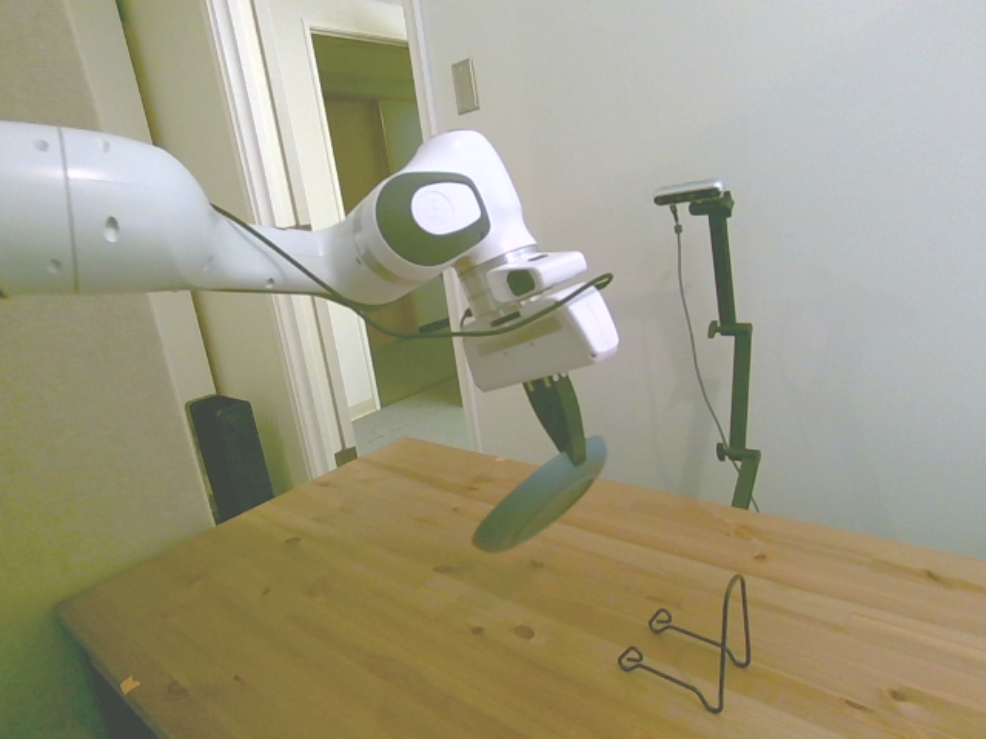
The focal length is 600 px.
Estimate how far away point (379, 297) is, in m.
0.60
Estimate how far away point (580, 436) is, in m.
0.62
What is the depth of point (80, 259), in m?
0.38
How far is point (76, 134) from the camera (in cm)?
38.0
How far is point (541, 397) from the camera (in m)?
0.62
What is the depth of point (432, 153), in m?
0.56
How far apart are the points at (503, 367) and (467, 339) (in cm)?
5.8
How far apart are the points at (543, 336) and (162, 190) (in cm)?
33.1
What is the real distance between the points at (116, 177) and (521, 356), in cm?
36.8
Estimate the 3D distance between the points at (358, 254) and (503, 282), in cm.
13.4
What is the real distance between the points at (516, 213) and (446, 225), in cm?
9.7
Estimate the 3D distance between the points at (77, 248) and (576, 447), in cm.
44.8
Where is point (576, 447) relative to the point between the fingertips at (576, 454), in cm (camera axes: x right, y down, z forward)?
-0.2, -1.0, -1.2
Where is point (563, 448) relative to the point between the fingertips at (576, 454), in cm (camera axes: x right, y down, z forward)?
-1.5, -0.7, -0.5
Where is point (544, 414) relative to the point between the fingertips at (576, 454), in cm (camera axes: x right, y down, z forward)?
-3.4, -4.2, -0.1
